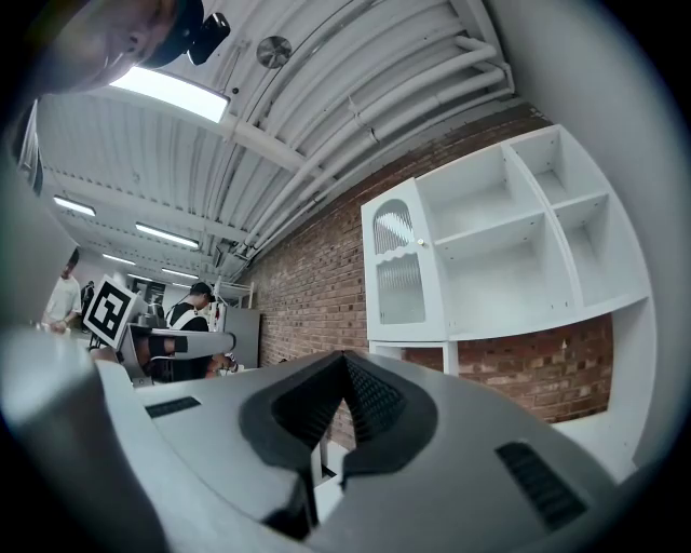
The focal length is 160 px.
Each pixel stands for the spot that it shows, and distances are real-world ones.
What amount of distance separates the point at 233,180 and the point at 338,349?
7.511 feet

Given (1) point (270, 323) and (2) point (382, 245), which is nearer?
(2) point (382, 245)

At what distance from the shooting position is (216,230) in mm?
2372

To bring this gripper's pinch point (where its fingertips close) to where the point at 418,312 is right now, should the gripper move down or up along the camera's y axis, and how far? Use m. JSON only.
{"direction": "down", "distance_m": 0.080}

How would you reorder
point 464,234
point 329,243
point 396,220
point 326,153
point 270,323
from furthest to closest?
point 270,323
point 329,243
point 326,153
point 396,220
point 464,234

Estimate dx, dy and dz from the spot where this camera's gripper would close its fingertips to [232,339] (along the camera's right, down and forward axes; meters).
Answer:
(-0.136, 0.032, 0.066)

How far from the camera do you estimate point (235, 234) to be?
2.622 metres

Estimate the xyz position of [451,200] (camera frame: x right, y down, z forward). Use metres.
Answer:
(0.519, -0.356, 0.678)

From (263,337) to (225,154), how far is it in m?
2.376

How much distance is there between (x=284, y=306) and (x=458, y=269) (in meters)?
1.769

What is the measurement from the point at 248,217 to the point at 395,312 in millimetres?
2795

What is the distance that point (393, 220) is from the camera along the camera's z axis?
654mm

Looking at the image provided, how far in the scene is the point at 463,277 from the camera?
622 mm

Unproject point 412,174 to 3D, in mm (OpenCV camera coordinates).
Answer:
(472, -694, 999)

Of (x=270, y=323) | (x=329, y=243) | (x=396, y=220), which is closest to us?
(x=396, y=220)

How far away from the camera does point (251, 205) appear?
2.127 meters

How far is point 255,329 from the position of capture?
2.115 m

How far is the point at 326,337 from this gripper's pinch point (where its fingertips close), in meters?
1.227

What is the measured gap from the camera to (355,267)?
3.889 ft

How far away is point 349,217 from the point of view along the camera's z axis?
4.509 feet

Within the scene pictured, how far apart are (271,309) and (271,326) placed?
9.50 inches

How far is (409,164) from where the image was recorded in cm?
103.5

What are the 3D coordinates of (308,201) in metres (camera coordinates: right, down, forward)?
(-0.406, -0.766, 1.641)

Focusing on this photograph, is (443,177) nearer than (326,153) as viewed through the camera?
Yes

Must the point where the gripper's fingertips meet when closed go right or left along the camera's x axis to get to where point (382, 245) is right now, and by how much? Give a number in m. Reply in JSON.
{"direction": "right", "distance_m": 0.161}

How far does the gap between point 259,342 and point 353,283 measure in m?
1.979
